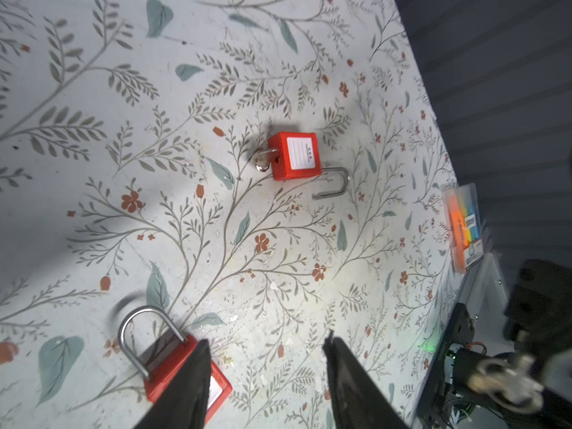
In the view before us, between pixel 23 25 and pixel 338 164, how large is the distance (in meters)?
0.270

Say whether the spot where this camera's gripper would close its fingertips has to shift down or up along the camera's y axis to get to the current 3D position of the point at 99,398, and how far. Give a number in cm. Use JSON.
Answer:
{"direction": "down", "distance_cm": 5.5}

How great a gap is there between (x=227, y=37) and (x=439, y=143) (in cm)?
40.4

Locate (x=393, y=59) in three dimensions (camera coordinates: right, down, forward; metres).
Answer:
(0.161, -0.219, 0.379)

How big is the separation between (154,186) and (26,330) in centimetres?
10.3

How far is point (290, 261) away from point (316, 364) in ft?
0.335

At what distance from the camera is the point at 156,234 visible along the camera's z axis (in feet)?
0.540

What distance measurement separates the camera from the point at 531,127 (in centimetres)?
43.0

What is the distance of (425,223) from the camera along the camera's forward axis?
398 mm

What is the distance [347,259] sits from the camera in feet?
0.933

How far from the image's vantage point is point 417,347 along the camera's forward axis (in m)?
0.358

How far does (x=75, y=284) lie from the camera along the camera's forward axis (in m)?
0.135

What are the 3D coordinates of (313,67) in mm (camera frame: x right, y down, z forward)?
(30, -154, 273)

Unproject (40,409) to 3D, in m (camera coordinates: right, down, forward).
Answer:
(-0.136, 0.101, 0.123)

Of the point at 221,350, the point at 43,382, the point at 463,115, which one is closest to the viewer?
the point at 43,382

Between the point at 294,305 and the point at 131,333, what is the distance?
0.452 feet

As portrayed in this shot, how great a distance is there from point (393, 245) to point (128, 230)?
316 millimetres

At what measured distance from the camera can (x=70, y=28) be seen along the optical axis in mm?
143

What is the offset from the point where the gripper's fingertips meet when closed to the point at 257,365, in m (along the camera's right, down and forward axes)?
(-0.018, 0.070, 0.111)

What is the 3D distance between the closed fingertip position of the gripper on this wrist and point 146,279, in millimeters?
110

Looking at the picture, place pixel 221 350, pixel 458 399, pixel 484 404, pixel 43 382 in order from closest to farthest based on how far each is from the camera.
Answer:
1. pixel 43 382
2. pixel 221 350
3. pixel 484 404
4. pixel 458 399

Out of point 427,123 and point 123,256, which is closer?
point 123,256

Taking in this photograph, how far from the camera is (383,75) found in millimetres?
359

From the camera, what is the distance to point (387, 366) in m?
0.314

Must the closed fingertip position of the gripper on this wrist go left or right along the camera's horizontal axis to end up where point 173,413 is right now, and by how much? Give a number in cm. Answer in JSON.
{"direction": "left", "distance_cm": 2.1}

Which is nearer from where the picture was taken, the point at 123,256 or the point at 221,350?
the point at 123,256

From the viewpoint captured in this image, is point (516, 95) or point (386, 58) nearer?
point (386, 58)
